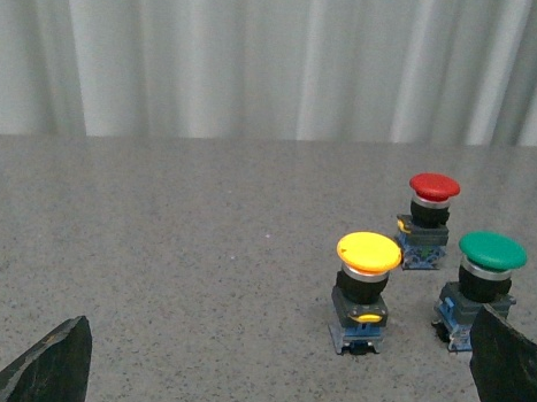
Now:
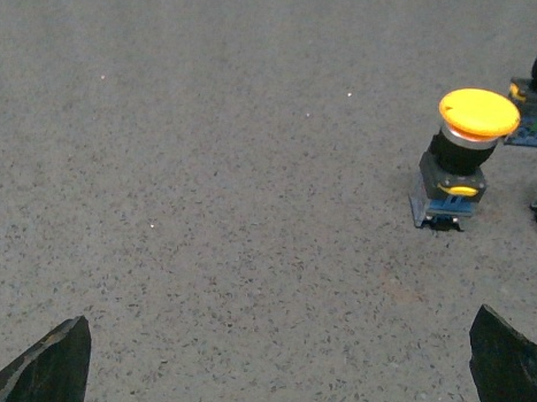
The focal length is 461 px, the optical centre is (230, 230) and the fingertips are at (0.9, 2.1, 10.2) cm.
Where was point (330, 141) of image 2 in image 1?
[254, 281]
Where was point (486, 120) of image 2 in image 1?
[375, 258]
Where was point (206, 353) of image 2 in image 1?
out of view
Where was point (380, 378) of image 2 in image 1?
out of view
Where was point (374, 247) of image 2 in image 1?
[302, 378]
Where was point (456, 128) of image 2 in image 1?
[353, 267]
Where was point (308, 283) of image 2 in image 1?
out of view
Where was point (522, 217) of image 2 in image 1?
[427, 334]
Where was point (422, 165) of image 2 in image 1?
[334, 298]
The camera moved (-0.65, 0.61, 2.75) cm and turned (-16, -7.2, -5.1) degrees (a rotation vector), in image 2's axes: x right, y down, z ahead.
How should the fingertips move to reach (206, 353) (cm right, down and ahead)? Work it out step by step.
In image 1: out of view, so can't triangulate
Depth ≈ 21.5 cm
Right of the camera = (x - centre x) · depth / focal length = (206 - 230) · 21.5 / 461 = -1.1 cm
Down from the camera = (y - centre y) · depth / focal length = (353 - 230) · 21.5 / 461 = 5.7 cm
From the fingertips = (right, down, depth) - fingertips = (-1.1, 5.7, 21.5) - (0.9, 2.1, 10.2) = (-2.0, 3.6, 11.3) cm
Between the fingers? no
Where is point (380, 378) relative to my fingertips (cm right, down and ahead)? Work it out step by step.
In image 1: out of view, so can't triangulate
Depth ≈ 20.6 cm
Right of the camera = (x - centre x) · depth / focal length = (380 - 230) · 20.6 / 461 = 6.7 cm
Down from the camera = (y - centre y) · depth / focal length = (378 - 230) · 20.6 / 461 = 6.6 cm
From the fingertips = (right, down, depth) - fingertips = (6.7, 6.6, 20.6) - (0.9, 2.1, 10.2) = (5.8, 4.5, 10.4) cm
Between the fingers? no
